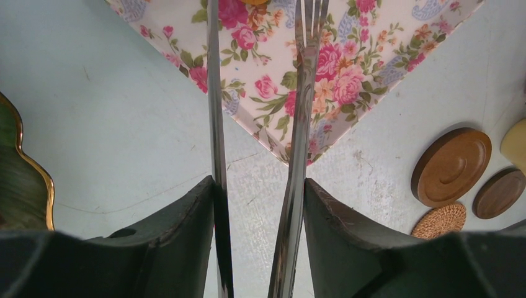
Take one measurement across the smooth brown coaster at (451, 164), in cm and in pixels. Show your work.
Physical size: about 10.7 cm
Opposite edges: (418, 199), (484, 133)
Size in the image = sqrt((484 - 418)^2 + (199 - 133)^2) = 93 px
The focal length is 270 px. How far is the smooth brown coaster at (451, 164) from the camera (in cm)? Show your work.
Depth = focal length * physical size / size in the image = 270 * 10.7 / 93 = 31.1 cm
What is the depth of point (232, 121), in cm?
22.5
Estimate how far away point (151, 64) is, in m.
0.187
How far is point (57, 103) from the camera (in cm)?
18.1
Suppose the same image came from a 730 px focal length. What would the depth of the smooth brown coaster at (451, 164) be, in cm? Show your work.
Depth = focal length * physical size / size in the image = 730 * 10.7 / 93 = 84.0 cm
